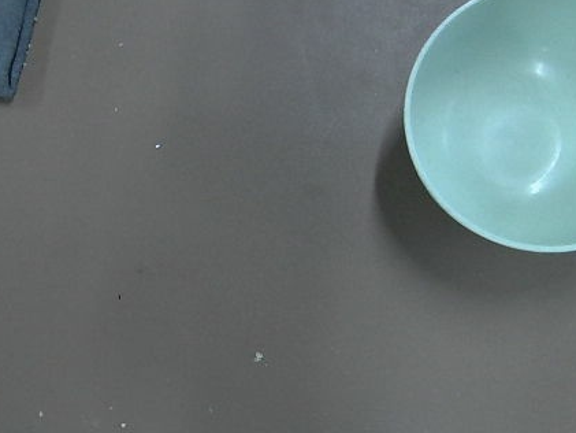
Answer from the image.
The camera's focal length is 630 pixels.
estimated depth of point x=370, y=328 ... 359 millimetres
depth of point x=75, y=214 ... 377 millimetres
Distance (point x=370, y=328, point x=573, y=58) ... 181 millimetres
